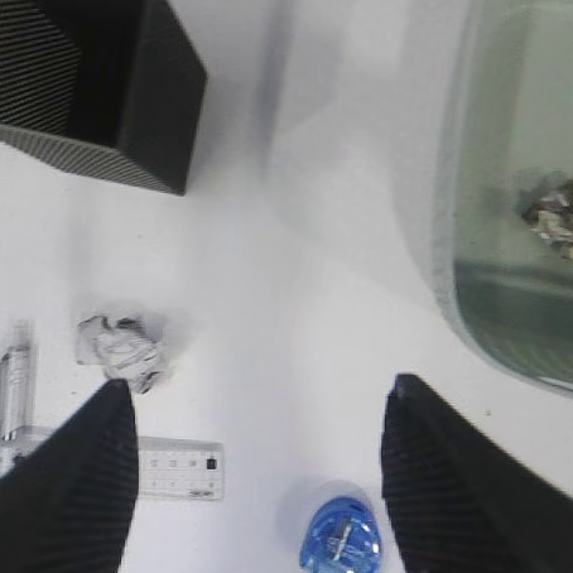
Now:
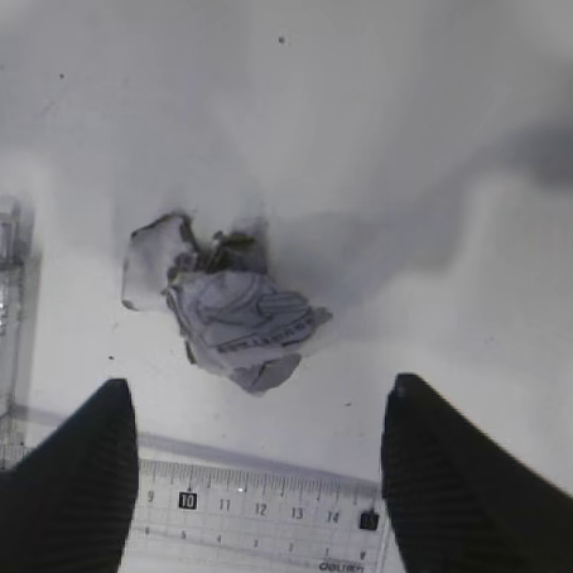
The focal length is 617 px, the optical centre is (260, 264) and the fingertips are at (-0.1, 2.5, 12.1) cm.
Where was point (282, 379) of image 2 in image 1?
[152, 385]
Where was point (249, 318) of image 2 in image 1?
[127, 348]
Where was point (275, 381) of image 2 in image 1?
[149, 386]
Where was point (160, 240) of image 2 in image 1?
[93, 328]
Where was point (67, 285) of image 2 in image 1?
[50, 359]
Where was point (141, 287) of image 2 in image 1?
[85, 352]
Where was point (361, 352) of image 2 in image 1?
[192, 370]
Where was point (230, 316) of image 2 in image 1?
[119, 348]
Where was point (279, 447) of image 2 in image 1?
[159, 427]
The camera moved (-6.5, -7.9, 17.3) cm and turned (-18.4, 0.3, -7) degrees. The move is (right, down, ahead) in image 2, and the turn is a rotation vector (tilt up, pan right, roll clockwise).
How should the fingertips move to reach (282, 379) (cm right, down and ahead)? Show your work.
Same point in image 1: (152, 385)
Lens distortion: small
With the camera's turn undone = (152, 385) rotated by (18.4, -0.3, 7) degrees = (148, 171)
Shift in y = 171 - 379 = -208 px
Pixels from centre = 171 - 264 = -93 px
Depth = (focal length · move down - pixels from centre · move ahead) / shift = (617 · (-7.9) - (-93) · 17.3) / (-208) = (-4874.3 - (-1608.9)) / (-208) = -3265.4 / (-208) = 15.7 cm
Right of the camera = (x - centre x) · depth / focal length = (282 - 260) · 15.7 / 617 = 0.6 cm
Down from the camera = (y - centre y) · depth / focal length = (379 - 264) · 15.7 / 617 = 2.9 cm
From the fingertips = (right, down, depth) - fingertips = (0.6, 2.9, 15.7) - (-0.1, 2.5, 12.1) = (0.7, 0.4, 3.6) cm
Between the fingers? no
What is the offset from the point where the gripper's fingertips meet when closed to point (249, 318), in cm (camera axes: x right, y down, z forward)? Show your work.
Same point in image 1: (127, 348)
Lens distortion: small
With the camera's turn undone = (127, 348) rotated by (18.4, -0.3, 7) degrees = (125, 131)
Shift in y = 131 - 318 = -187 px
Pixels from centre = 131 - 264 = -133 px
Depth = (focal length · move down - pixels from centre · move ahead) / shift = (617 · (-7.9) - (-133) · 17.3) / (-187) = (-4874.3 - (-2300.9)) / (-187) = -2573.4 / (-187) = 13.8 cm
Right of the camera = (x - centre x) · depth / focal length = (249 - 260) · 13.8 / 617 = -0.2 cm
Down from the camera = (y - centre y) · depth / focal length = (318 - 264) · 13.8 / 617 = 1.2 cm
From the fingertips = (right, down, depth) - fingertips = (-0.2, 1.2, 13.8) - (-0.1, 2.5, 12.1) = (-0.1, -1.3, 1.7) cm
Between the fingers? no
